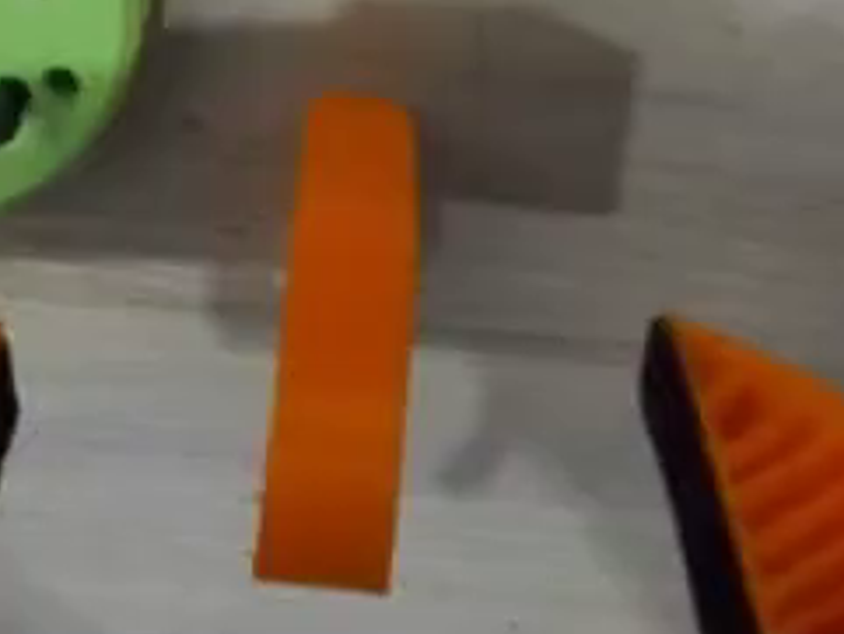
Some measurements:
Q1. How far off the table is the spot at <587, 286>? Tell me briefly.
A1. Measured up from the table, the spot at <587, 286> is at 0.0 centimetres.

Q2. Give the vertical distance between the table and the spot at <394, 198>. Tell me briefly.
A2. Measured up from the table, the spot at <394, 198> is at 4.0 centimetres.

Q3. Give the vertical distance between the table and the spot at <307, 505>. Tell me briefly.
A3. Measured up from the table, the spot at <307, 505> is at 8.3 centimetres.

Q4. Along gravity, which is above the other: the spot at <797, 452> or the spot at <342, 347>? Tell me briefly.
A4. Of the spot at <797, 452> and the spot at <342, 347>, the spot at <797, 452> is higher.

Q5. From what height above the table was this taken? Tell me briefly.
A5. The camera is 22.1 centimetres above the table.

